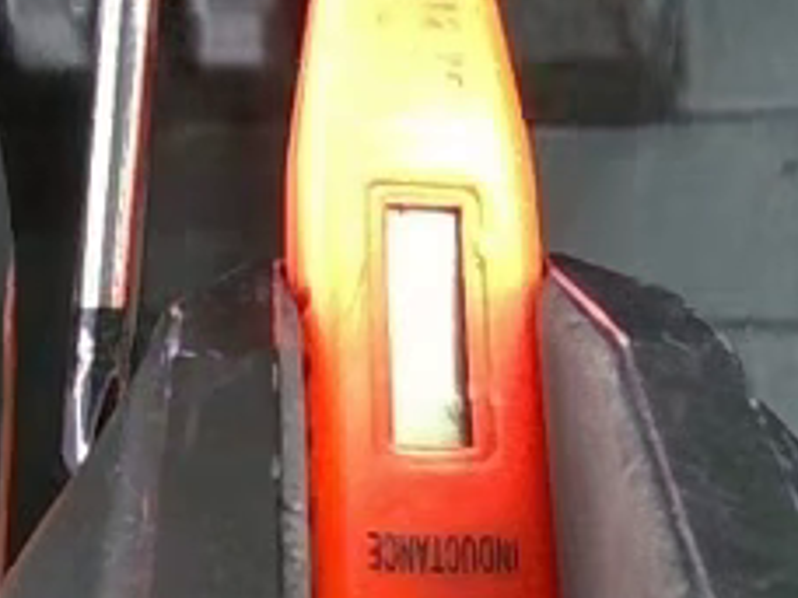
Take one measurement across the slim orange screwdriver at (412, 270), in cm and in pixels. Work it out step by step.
Real size ≈ 1.7 cm
Opposite edges: (288, 274), (540, 267)
Size in pixels = √((540 - 288)² + (274 - 267)²) = 252 px
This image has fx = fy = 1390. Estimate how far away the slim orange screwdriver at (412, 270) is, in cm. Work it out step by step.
Depth = focal length · real size / size in pixels = 1390 · 1.7 / 252 = 9.4 cm
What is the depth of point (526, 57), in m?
0.114
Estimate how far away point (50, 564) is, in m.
0.069
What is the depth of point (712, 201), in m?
0.122
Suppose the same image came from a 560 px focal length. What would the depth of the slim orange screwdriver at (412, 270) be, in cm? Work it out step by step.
Depth = focal length · real size / size in pixels = 560 · 1.7 / 252 = 3.8 cm
